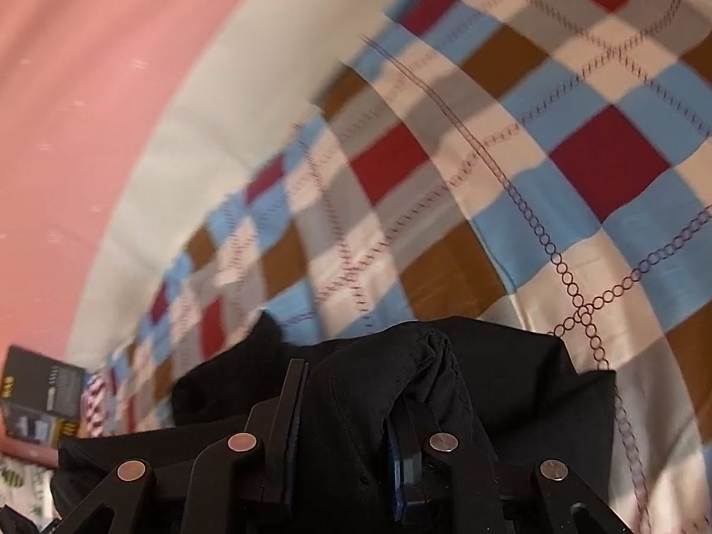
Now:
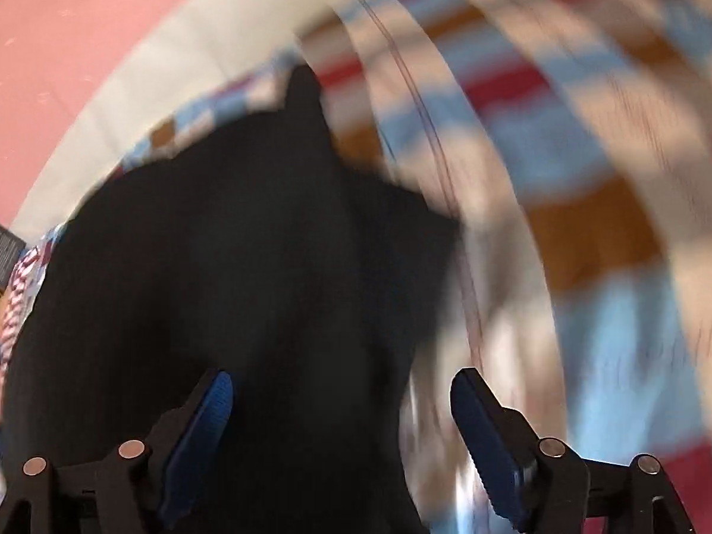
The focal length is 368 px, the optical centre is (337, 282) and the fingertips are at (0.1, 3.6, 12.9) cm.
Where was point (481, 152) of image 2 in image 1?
[601, 252]
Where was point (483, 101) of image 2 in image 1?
[574, 170]
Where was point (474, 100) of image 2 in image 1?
[565, 169]
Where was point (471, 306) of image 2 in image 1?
[637, 466]
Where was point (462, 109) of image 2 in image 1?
[559, 186]
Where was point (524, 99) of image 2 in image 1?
[619, 162]
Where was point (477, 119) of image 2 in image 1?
[581, 200]
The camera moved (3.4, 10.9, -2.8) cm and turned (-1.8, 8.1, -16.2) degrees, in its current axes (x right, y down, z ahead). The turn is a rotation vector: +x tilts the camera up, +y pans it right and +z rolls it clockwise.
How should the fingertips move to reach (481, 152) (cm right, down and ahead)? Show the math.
In image 1: (601, 252)
Lens distortion: too large to triangulate
Depth by eye: about 21.1 cm
Right of the camera: about 9.1 cm
Down from the camera: about -8.2 cm
From the fingertips = (right, down, depth) - fingertips = (9.1, -8.2, 21.1) - (0.1, 3.6, 12.9) = (9.0, -11.8, 8.2) cm
Between the fingers? no
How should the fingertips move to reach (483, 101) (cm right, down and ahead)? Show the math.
In image 1: (574, 170)
Lens distortion: too large to triangulate
Depth by eye: about 23.1 cm
Right of the camera: about 10.7 cm
Down from the camera: about -13.2 cm
From the fingertips = (right, down, depth) - fingertips = (10.7, -13.2, 23.1) - (0.1, 3.6, 12.9) = (10.6, -16.8, 10.2) cm
Between the fingers? no
